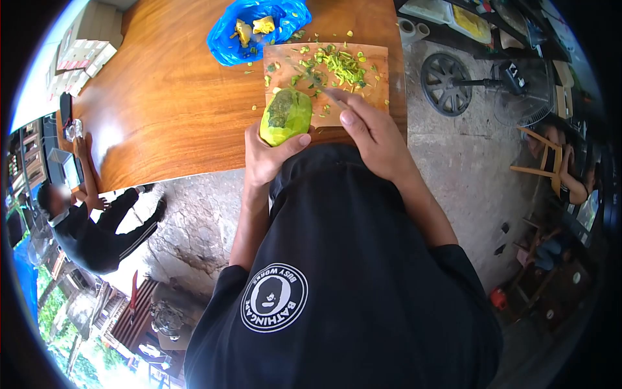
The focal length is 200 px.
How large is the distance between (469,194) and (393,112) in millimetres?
1664

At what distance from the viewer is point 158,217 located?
153.9 cm

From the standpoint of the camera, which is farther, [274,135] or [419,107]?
[419,107]

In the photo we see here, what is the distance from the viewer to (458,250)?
0.960 ft

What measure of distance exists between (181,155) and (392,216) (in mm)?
694

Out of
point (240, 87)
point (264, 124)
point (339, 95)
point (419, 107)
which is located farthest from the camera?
point (419, 107)

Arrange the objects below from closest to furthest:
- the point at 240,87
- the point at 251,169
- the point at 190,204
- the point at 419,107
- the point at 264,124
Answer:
the point at 264,124 < the point at 251,169 < the point at 240,87 < the point at 419,107 < the point at 190,204

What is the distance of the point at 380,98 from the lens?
511 mm

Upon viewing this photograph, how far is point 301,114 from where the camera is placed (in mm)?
257

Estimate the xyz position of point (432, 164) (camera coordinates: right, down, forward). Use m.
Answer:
(1.016, -0.239, 1.422)

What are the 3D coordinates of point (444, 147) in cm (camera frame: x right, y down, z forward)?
(109.3, -36.8, 133.2)

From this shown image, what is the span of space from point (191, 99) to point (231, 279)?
0.570 meters

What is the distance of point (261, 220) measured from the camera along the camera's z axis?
34.7 centimetres

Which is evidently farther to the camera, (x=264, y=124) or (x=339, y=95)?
(x=264, y=124)

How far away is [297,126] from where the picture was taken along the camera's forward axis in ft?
0.851

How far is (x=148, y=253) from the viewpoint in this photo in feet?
6.528

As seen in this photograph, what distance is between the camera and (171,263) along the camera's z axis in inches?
78.76

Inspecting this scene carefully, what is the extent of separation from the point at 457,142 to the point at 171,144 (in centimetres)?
192.4

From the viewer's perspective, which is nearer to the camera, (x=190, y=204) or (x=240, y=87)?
(x=240, y=87)

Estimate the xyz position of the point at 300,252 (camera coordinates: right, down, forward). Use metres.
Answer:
(-0.012, 0.069, 0.226)

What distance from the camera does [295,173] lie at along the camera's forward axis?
0.430 metres

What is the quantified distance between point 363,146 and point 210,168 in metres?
0.571

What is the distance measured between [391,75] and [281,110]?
0.454 metres
